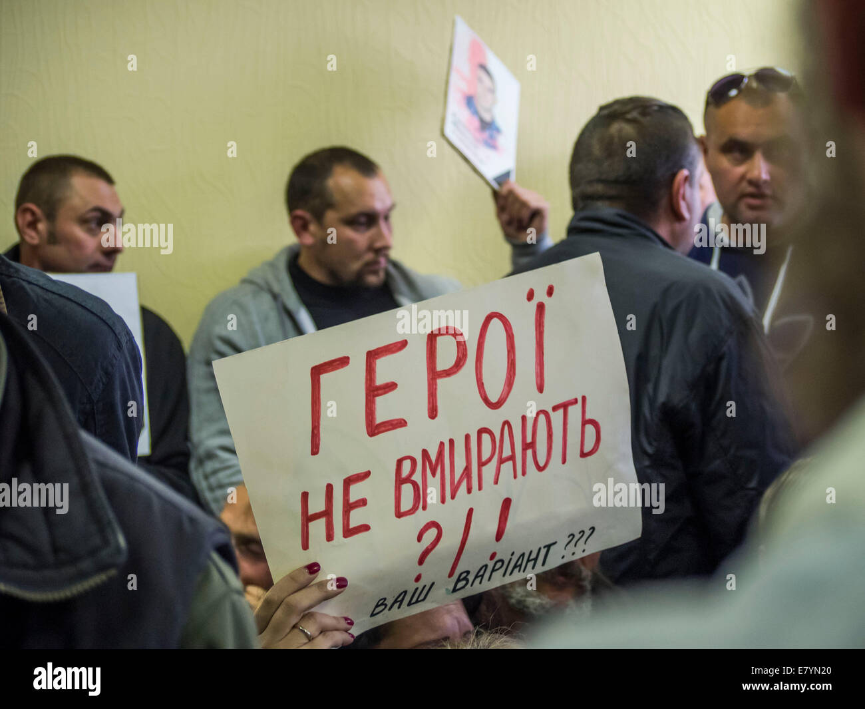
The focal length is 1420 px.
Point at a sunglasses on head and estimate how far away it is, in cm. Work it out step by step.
Location: (742, 80)
Opposite edges: (706, 94), (794, 76)
Size in pixels = √((794 − 706)² + (94 − 76)²) = 90 px
Physical size ≈ 13.4 cm
Distance from the camera = focal length × physical size / size in pixels = 1420 × 13.4 / 90 = 211.4 cm
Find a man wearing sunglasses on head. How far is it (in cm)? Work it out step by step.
Location: (757, 195)
Opposite edges: (746, 75), (780, 363)
Size in pixels = √((780 − 746)² + (363 − 75)²) = 290 px
Physical size ≈ 43.7 cm
Distance from the camera = focal length × physical size / size in pixels = 1420 × 43.7 / 290 = 214.0 cm
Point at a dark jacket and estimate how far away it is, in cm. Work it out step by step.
Location: (684, 395)
Opposite edges: (637, 219), (715, 567)
Size in pixels = √((715 − 637)² + (567 − 219)²) = 357 px
Physical size ≈ 52.1 cm
Distance from the camera = focal length × physical size / size in pixels = 1420 × 52.1 / 357 = 207.2 cm
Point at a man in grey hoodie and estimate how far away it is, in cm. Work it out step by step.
Location: (321, 285)
Opposite edges: (191, 402), (513, 184)
Size in pixels = √((513 − 191)² + (402 − 184)²) = 389 px
Physical size ≈ 56.8 cm
Distance from the camera = focal length × physical size / size in pixels = 1420 × 56.8 / 389 = 207.3 cm
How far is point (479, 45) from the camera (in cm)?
210.4
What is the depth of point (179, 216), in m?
2.06
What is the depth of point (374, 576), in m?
2.00
